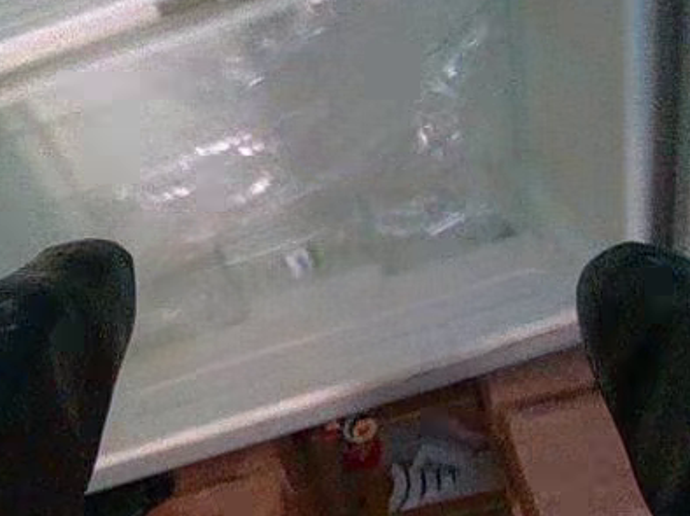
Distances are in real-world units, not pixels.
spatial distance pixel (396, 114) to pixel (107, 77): 18 centimeters
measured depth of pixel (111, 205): 48 centimeters
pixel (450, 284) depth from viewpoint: 46 centimeters
